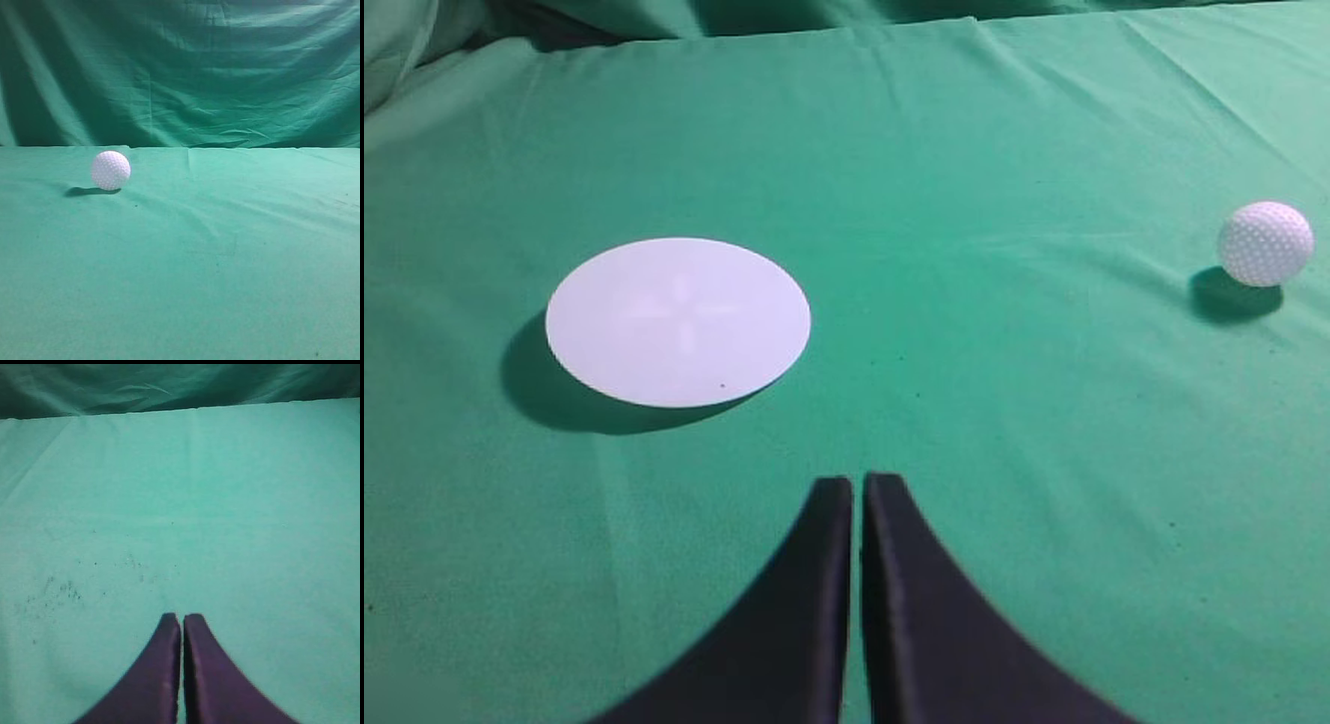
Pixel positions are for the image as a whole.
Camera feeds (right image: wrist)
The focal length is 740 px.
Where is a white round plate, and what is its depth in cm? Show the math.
Location: (677, 321)
Endpoints: (545, 323), (810, 323)
Size in the image = 810 - 545 = 265 px
True size: about 11.8 cm
Depth = focal length * true size / size in the image = 740 * 11.8 / 265 = 33.0 cm
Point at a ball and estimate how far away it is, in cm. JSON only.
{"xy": [1265, 244], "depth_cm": 33.6}
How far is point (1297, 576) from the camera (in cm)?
24.6
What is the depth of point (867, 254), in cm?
39.6
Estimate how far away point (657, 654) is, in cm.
23.1
